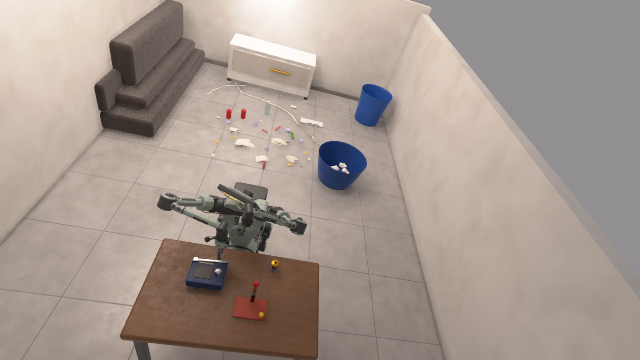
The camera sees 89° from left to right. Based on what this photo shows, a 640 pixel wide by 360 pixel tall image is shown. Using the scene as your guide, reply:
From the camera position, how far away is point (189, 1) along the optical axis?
4.856 m

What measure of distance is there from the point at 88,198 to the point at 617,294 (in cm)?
383.8

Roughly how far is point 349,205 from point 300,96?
2.401m

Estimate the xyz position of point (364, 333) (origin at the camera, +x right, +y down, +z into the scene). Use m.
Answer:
(0.373, 1.286, 2.727)

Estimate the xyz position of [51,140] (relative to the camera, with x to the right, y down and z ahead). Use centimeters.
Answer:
(-233.2, -34.3, 282.8)

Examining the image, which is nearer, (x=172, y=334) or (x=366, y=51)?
(x=172, y=334)

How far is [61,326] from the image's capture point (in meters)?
2.199

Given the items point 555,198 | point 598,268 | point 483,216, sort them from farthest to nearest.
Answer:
point 483,216
point 555,198
point 598,268

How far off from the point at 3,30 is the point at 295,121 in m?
3.146

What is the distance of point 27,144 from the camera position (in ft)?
8.394

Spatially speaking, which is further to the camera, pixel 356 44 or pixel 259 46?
pixel 356 44

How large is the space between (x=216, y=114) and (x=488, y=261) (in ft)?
11.906

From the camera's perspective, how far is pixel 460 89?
339.8 cm

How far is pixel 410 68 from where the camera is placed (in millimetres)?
4885

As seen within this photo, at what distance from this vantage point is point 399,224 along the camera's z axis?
3.797 meters

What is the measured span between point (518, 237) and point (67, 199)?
12.103 ft

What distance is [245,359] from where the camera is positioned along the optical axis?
92.50 inches

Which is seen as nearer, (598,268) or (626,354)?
(626,354)

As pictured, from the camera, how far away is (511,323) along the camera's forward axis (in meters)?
2.180

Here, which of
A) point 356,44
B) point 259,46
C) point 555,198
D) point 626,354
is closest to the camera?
point 626,354

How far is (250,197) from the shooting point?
6.323 ft

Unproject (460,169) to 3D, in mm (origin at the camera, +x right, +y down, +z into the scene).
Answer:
(1341, -100, 3108)

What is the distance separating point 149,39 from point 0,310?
3024 mm
